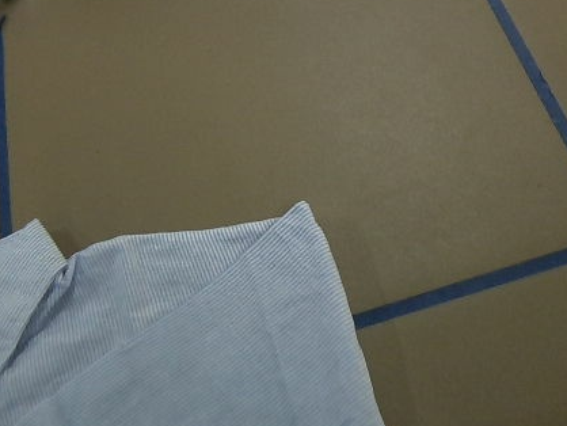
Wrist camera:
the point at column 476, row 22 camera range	47.6 cm
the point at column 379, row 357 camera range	37.2 cm
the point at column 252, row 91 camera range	48.0 cm
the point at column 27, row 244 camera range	44.5 cm
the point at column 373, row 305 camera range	38.7 cm
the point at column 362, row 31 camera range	49.0 cm
